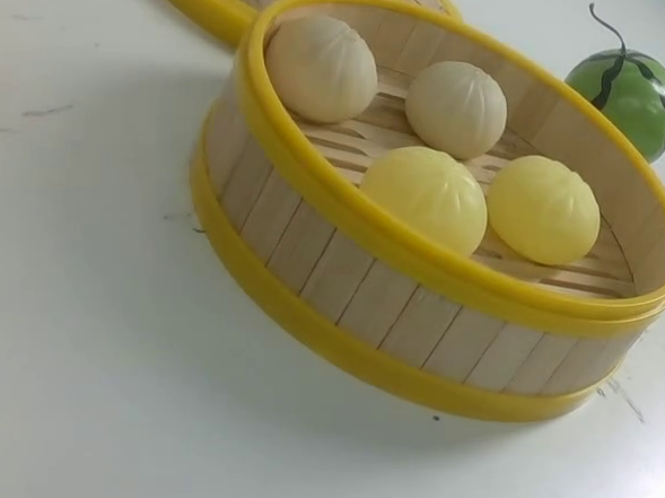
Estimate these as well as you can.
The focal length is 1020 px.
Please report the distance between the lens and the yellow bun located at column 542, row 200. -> 444 millimetres
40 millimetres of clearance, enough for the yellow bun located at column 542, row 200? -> no
